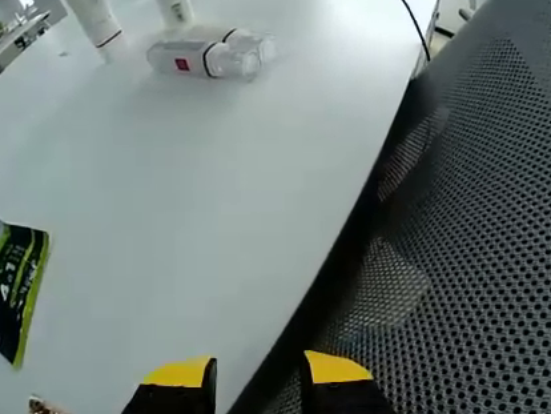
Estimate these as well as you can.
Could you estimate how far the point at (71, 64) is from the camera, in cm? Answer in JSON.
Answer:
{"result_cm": 33.7}
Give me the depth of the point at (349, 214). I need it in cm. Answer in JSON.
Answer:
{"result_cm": 16.0}
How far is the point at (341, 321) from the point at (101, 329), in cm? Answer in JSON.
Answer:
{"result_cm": 14.4}
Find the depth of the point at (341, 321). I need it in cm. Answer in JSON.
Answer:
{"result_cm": 14.5}
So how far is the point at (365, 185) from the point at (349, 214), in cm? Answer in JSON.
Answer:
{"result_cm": 2.4}
